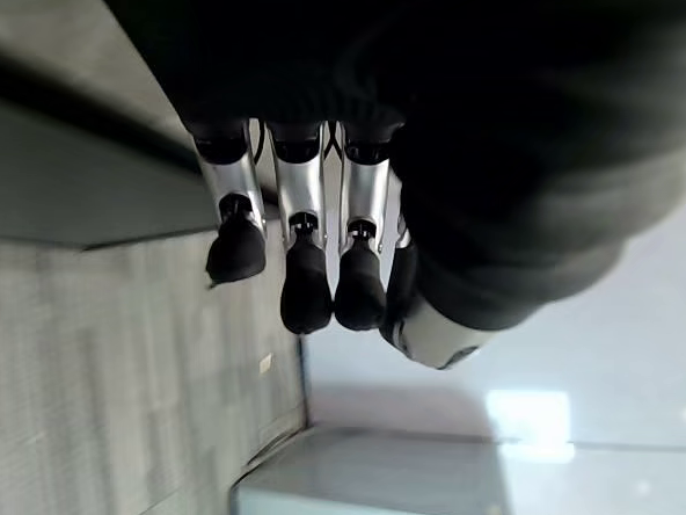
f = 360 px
Q: What is the depth value of pixel 663,506 (inches)?
A: 44.5 inches
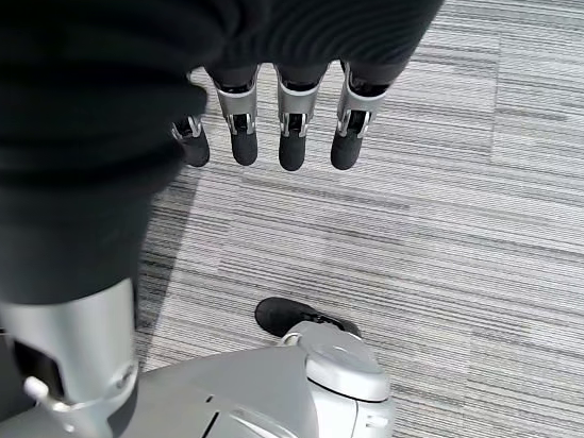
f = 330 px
Q: What is the depth value of pixel 190,161 (inches)?
A: 7.0 inches
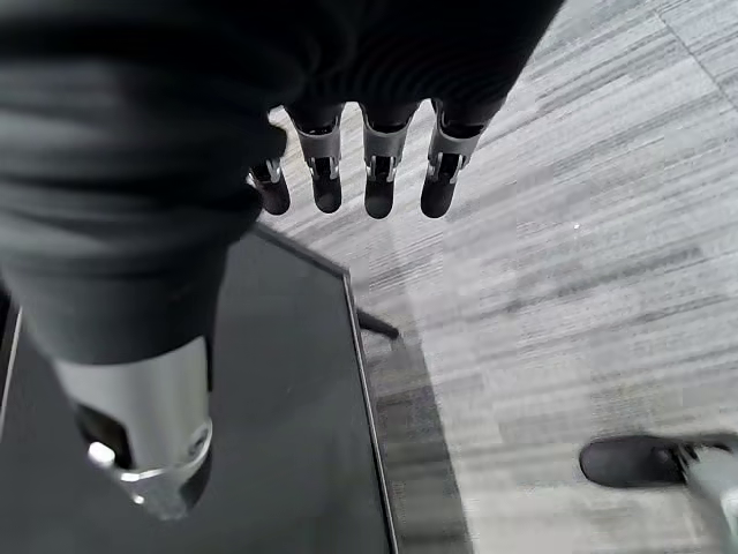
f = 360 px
Q: What is the depth value of pixel 135,320 (inches)?
A: 2.6 inches
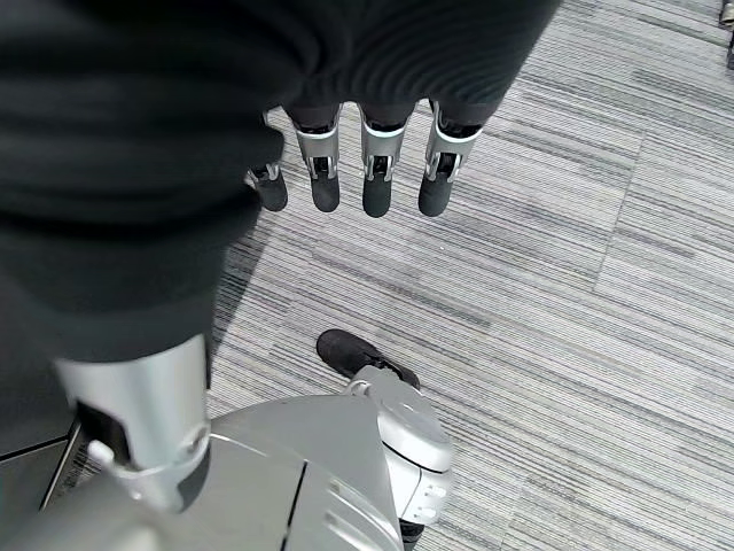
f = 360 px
Q: What is the depth value of pixel 528,122 (inches)?
A: 24.4 inches
